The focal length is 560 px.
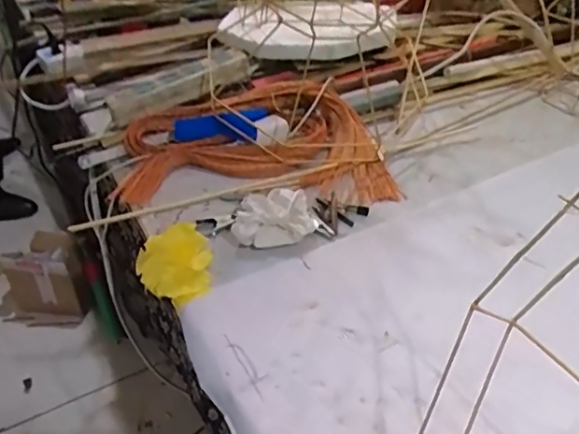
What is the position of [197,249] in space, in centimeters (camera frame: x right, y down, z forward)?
(-10.7, 3.8, 65.3)

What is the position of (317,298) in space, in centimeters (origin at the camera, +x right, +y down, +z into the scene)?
(3.0, 8.6, 58.6)

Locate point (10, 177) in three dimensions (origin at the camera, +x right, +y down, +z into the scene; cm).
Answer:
(-112.3, -16.0, 225.2)

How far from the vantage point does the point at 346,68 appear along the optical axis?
1011 mm

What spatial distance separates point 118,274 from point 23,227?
1.003 meters

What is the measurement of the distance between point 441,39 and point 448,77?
0.360 ft

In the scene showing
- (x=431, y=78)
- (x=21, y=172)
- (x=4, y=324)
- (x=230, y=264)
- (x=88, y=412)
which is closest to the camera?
(x=230, y=264)

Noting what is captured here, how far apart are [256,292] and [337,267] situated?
96 millimetres

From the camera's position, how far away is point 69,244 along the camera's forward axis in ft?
5.304

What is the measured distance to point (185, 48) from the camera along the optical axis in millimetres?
1182

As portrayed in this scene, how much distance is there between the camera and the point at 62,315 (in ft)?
5.356

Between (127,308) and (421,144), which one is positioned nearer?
(421,144)

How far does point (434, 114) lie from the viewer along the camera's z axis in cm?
91.9

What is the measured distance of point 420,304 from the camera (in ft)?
1.956

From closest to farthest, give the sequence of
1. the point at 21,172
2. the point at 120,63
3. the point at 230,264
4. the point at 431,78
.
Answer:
the point at 230,264 → the point at 431,78 → the point at 120,63 → the point at 21,172

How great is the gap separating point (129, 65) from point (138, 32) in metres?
0.115

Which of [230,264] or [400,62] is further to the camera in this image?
[400,62]

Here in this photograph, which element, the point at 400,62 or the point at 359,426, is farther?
the point at 400,62

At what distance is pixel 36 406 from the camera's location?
1417mm

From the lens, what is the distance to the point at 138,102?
881mm

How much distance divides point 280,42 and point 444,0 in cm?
43.9

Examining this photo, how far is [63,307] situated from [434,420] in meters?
1.408

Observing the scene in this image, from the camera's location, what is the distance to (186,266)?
63.9 centimetres
